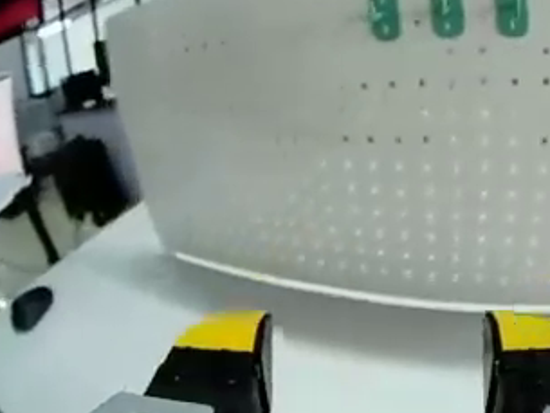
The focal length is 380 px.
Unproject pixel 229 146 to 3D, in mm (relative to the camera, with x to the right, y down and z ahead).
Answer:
(-52, -65, 427)

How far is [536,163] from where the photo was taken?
264 millimetres

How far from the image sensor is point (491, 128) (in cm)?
27.1

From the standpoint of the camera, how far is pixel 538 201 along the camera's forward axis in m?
0.279

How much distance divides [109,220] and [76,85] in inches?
42.06

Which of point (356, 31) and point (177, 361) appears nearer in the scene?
point (177, 361)

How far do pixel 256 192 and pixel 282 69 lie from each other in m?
0.149

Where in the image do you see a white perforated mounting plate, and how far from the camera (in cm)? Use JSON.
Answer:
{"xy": [462, 141], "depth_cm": 29.0}

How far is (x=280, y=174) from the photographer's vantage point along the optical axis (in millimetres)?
408

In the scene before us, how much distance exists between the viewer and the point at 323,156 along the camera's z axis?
36.8cm

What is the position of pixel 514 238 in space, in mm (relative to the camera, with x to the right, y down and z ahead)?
(221, 39, 309)

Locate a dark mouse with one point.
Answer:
[31, 307]

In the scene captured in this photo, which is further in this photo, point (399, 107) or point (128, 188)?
point (128, 188)

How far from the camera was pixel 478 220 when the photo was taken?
1.045ft

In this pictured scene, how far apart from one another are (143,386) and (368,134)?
0.368 m

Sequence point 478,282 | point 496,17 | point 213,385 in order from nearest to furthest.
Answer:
point 213,385 < point 496,17 < point 478,282

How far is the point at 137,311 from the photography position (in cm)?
50.6

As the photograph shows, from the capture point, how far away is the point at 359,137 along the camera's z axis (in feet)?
1.110

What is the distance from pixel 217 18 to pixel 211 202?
0.751 ft
